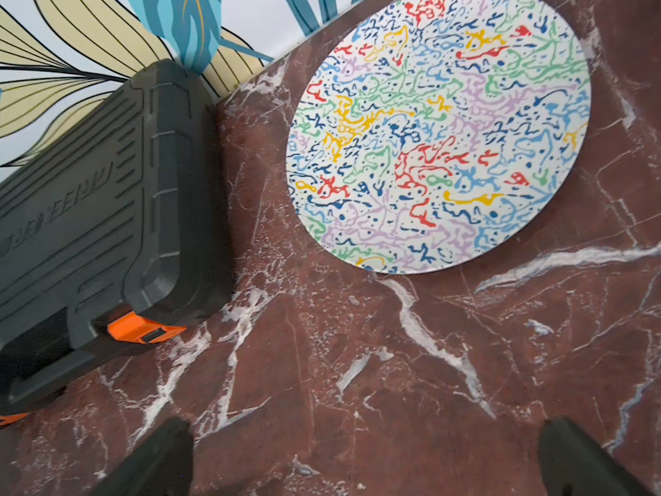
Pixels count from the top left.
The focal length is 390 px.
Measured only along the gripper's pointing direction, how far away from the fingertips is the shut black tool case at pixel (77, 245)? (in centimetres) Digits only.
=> 25.2
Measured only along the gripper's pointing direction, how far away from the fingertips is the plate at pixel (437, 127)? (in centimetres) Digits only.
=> 26.0
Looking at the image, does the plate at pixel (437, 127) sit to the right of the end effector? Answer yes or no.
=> Yes.
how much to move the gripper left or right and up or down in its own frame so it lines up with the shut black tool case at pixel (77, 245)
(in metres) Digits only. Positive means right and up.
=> -0.274, -0.101
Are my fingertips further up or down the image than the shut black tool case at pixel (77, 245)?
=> Down.
